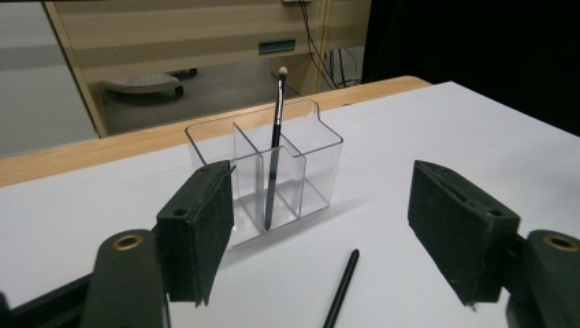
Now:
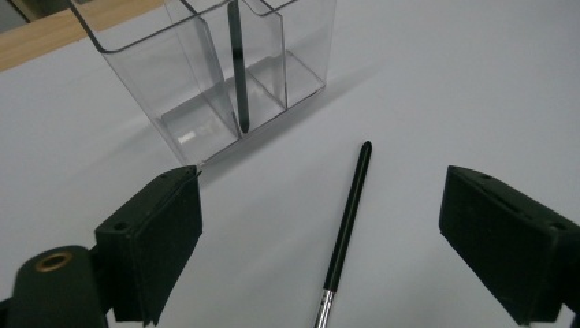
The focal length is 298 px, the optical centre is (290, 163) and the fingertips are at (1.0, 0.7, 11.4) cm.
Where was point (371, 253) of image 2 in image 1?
out of view
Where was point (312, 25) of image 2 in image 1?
[324, 164]
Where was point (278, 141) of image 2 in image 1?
[289, 241]
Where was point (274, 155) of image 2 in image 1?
[285, 250]
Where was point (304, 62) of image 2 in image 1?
[315, 187]
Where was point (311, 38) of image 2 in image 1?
[322, 172]
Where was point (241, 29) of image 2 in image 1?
[279, 162]
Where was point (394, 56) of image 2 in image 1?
[382, 192]
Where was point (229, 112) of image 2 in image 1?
[260, 212]
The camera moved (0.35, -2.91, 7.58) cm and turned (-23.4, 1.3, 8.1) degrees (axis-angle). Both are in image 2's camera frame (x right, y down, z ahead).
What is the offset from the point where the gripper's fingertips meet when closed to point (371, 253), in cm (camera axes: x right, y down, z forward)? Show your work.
Same point in image 1: out of view, so can't triangulate
Depth ~ 17.5 cm
Right of the camera = (x - centre x) * depth / focal length = (371 - 290) * 17.5 / 298 = 4.8 cm
Down from the camera = (y - centre y) * depth / focal length = (253 - 163) * 17.5 / 298 = 5.3 cm
From the fingertips = (right, down, depth) - fingertips = (4.8, 5.3, 17.5) - (1.0, 0.7, 11.4) = (3.8, 4.6, 6.1) cm
Between the fingers? no
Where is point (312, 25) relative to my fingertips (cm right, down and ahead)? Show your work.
Same point in image 1: (324, 164)
Lens distortion: small
Without the rotation = (324, 164) rotated by (23.4, -1.3, -8.1) degrees = (310, 31)
Shift in y = 31 - 25 = 6 px, too small to triangulate
Depth ~ 17.5 cm
Right of the camera = (x - centre x) * depth / focal length = (312 - 290) * 17.5 / 298 = 1.3 cm
Down from the camera = (y - centre y) * depth / focal length = (25 - 163) * 17.5 / 298 = -8.1 cm
From the fingertips = (right, down, depth) - fingertips = (1.3, -8.1, 17.5) - (1.0, 0.7, 11.4) = (0.3, -8.8, 6.1) cm
Between the fingers? no
